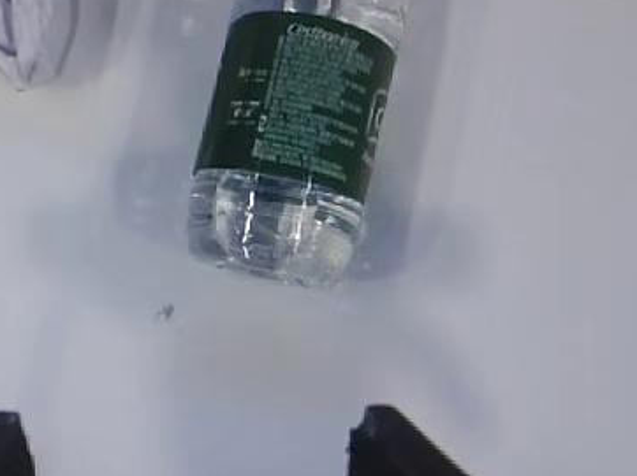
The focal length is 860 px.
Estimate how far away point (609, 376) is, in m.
0.30
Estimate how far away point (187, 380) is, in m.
0.33
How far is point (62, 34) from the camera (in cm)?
33.4
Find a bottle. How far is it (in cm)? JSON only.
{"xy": [287, 144], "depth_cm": 27.4}
